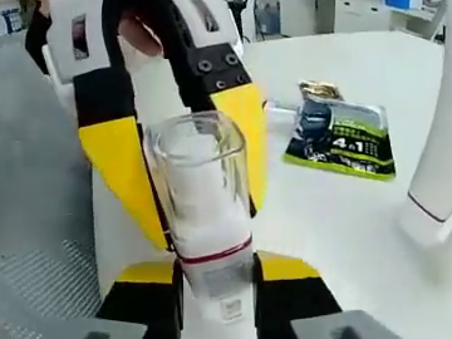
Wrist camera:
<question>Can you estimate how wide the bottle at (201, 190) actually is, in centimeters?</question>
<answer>roughly 2.7 cm</answer>
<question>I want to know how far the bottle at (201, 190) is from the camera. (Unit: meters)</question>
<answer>roughly 0.074 m</answer>
